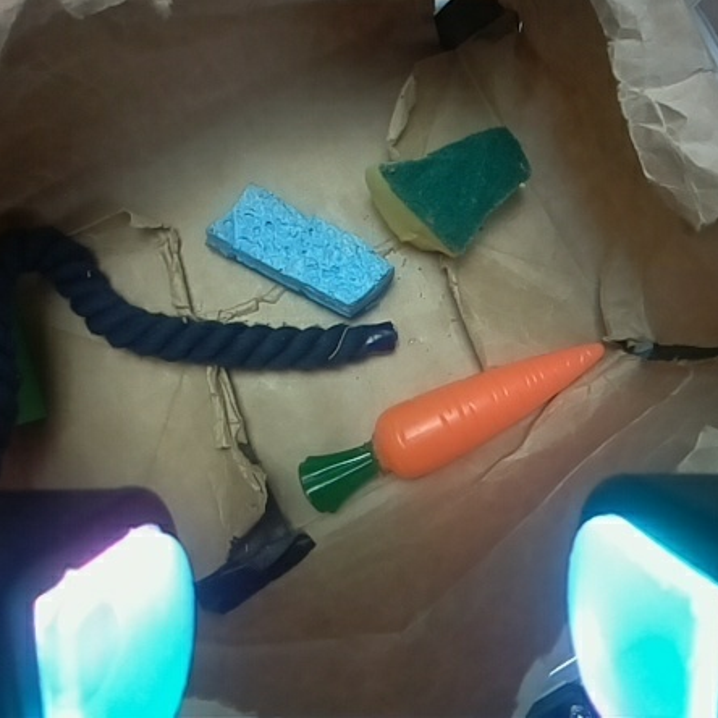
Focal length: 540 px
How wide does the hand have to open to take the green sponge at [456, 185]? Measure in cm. 3.5
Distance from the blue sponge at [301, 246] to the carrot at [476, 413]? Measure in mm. 93
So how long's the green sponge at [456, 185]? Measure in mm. 58
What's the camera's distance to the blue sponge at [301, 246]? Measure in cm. 20.6
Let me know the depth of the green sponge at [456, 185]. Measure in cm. 19.4
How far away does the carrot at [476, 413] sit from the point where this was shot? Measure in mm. 204
